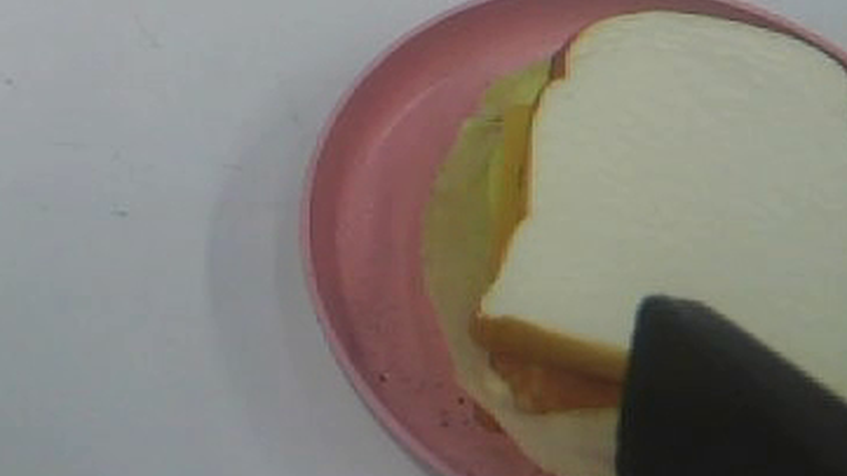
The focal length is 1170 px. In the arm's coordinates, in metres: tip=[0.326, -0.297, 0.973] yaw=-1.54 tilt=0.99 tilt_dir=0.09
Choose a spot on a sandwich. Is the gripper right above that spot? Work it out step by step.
Sandwich: pixel (702, 200)
Going straight down, the gripper lands: below the image
Gap right in the image: about 0.115 m
Gap up in the image: about 0.130 m
Image right, in the arm's axes = (cos(yaw), sin(yaw)) = (cos(-1.54), sin(-1.54)) = (0.031, -1.000)
Image up, in the arm's axes = (-sin(yaw), cos(yaw)) = (1.000, 0.031)
Move = gap right * image right + gap up * image up = 0.115 * (0.031, -1.000) + 0.130 * (1.000, 0.031) = (0.134, -0.111) m
New position = tip + move = (0.326, -0.297) + (0.134, -0.111) = (0.460, -0.408) m
Length of the move = sqrt(0.134^2 + (-0.111)^2) = 0.174 m
Lined up (within 0.02 m)? 0.174 >= 0.02, so no
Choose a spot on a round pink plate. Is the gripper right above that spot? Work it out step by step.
Round pink plate: pixel (374, 245)
Going straight down, the gripper lands: below the image
Gap right in the image: about 0.019 m
Gap up in the image: about 0.143 m
Image right, in the arm's axes = (cos(yaw), sin(yaw)) = (cos(-1.54), sin(-1.54)) = (0.031, -1.000)
Image up, in the arm's axes = (-sin(yaw), cos(yaw)) = (1.000, 0.031)
Move = gap right * image right + gap up * image up = 0.019 * (0.031, -1.000) + 0.143 * (1.000, 0.031) = (0.144, -0.015) m
New position = tip + move = (0.326, -0.297) + (0.144, -0.015) = (0.470, -0.312) m
Length of the move = sqrt(0.144^2 + (-0.015)^2) = 0.145 m
Lined up (within 0.02 m)? 0.145 >= 0.02, so no
